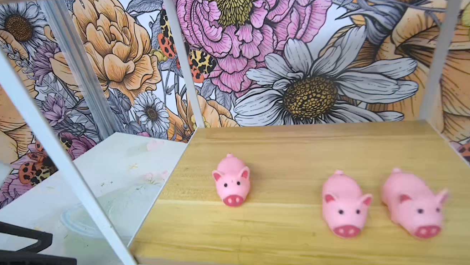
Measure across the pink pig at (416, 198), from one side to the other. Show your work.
Real size ≈ 3.4 cm
Edge pixels: (403, 227), (424, 182)
Size in pixels = √((424 - 403)² + (227 - 182)²) = 50 px
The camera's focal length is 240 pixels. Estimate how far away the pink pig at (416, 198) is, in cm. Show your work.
Depth = focal length × real size / size in pixels = 240 × 3.4 / 50 = 16.3 cm
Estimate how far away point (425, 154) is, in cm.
23.8
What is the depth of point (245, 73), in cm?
50.2
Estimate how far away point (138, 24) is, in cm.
55.5
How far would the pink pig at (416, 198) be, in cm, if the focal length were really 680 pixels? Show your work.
Depth = focal length × real size / size in pixels = 680 × 3.4 / 50 = 46.2 cm
